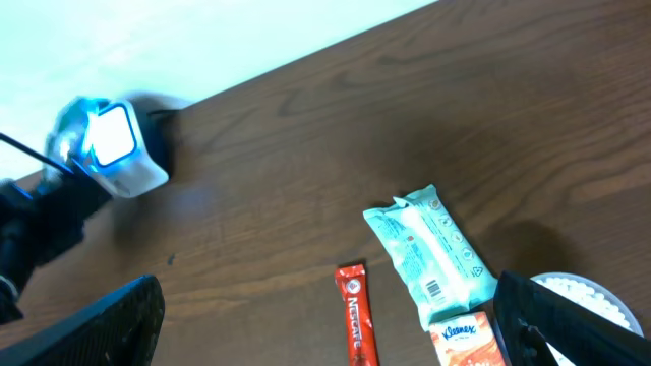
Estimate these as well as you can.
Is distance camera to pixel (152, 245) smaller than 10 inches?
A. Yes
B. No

B

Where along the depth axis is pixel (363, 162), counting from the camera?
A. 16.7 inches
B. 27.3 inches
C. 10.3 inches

A

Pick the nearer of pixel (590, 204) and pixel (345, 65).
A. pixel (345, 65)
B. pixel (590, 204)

B

